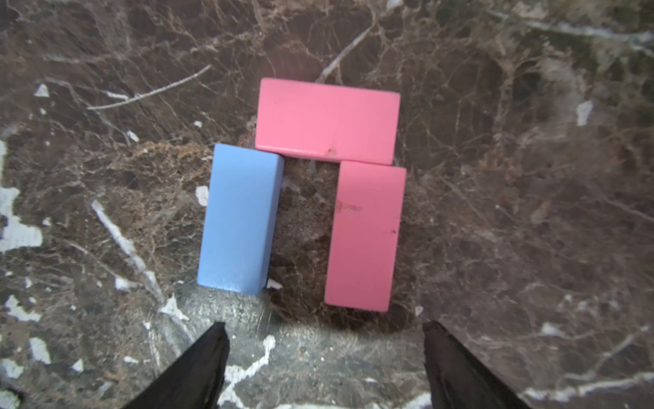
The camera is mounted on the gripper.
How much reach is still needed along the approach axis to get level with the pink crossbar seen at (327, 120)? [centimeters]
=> Looks like 4.1 cm.
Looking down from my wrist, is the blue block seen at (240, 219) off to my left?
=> Yep
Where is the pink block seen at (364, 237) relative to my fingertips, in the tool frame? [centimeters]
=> Go 1.7 cm right, 3.1 cm up and 2.2 cm forward.
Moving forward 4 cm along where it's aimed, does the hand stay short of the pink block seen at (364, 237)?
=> Nope
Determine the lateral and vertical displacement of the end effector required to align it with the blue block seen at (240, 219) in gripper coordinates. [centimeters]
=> In gripper coordinates, pointing the fingers straight at the blue block seen at (240, 219) calls for a shift of 3.8 cm left and 3.7 cm up.
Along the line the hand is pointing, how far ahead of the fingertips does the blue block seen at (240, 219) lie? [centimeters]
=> Around 2.6 cm forward.
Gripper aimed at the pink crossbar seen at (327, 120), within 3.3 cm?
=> Nope
